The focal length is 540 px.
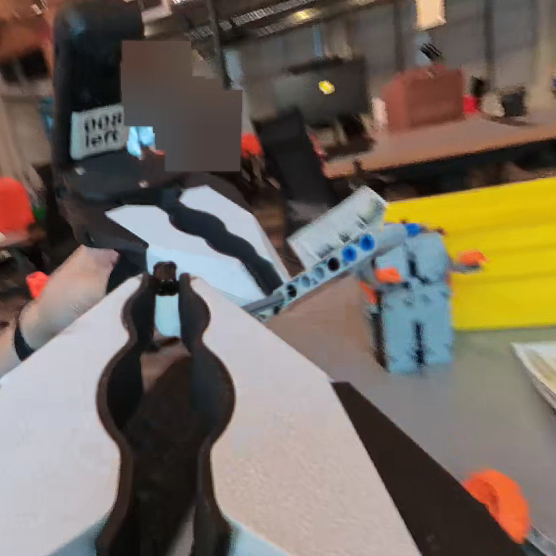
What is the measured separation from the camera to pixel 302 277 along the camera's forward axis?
0.206 meters

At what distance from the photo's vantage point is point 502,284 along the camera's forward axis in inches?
21.23

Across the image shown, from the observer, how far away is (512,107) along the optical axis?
8.135ft

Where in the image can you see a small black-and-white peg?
(163, 288)

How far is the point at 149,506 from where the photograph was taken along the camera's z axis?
309 millimetres

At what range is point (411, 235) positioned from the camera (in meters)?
0.478

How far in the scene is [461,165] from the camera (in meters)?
1.781
